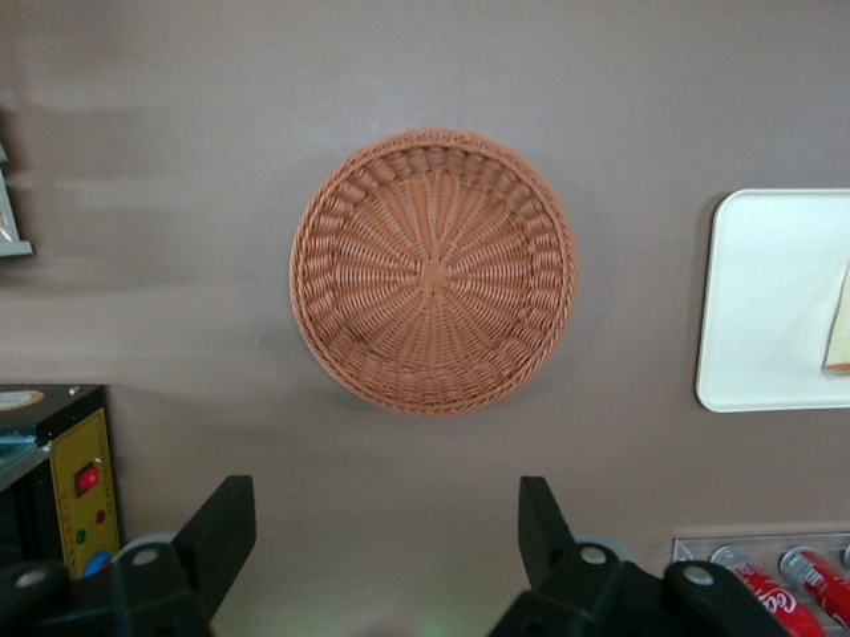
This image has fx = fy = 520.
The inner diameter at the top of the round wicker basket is 0.277 metres.
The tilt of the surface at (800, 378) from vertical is 90°.
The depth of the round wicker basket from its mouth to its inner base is 0.045 metres.
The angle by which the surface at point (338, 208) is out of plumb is 38°.
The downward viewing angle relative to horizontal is 79°.
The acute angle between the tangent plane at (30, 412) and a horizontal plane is 88°.
